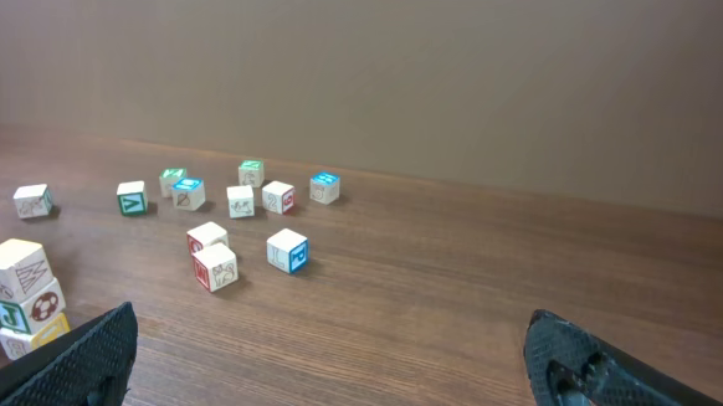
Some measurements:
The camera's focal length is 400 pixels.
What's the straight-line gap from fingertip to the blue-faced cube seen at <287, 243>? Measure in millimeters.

313 mm

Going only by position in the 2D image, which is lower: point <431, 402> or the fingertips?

point <431, 402>

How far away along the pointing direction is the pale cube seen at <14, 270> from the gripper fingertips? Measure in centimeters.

14.6 cm

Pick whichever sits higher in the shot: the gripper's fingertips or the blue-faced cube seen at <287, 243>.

the blue-faced cube seen at <287, 243>

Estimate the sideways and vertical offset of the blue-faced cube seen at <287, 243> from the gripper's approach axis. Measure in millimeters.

46 mm to the left, then 153 mm down

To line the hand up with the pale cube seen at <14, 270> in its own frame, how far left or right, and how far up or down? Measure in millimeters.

214 mm to the left, then 95 mm down

